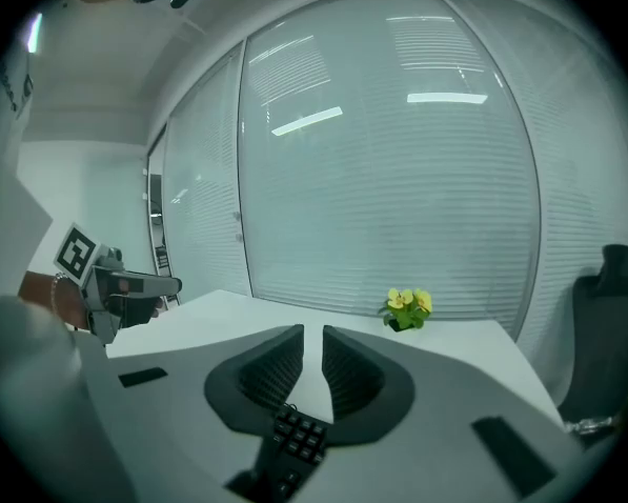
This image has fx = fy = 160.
Please tell me whether point column 257, row 203 or point column 316, row 125 is farther from the camera. Tell me briefly. -> Point column 257, row 203 is the more distant one.
I'd like the distance from the camera to point column 218, row 329. (in inches) No need to be exact. Tell me briefly. -> Depth: 19 in.
Please tell me the depth of point column 186, row 127 as seen from the camera. (in inches) No need to be exact. Tell me briefly. -> 31 in or so.
From the camera's point of view, which is nearer: point column 284, row 105 or point column 189, row 248? Tell me briefly. -> The closer one is point column 284, row 105.
What's the depth of point column 323, row 199 in this frame? (in inches) No need to be exact. Tell me briefly. -> It's roughly 21 in from the lens.
I need the actual distance from point column 284, row 105 to point column 189, row 248, not the on-screen one. (in inches) No need to be exact. Tell me briefly. -> I'd say 39 in.
